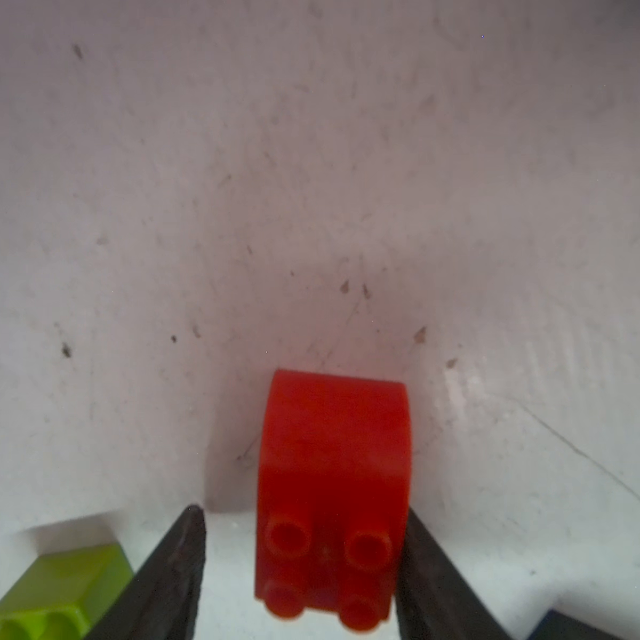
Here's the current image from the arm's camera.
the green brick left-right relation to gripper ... Left.
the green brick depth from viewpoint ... 0.10 m.
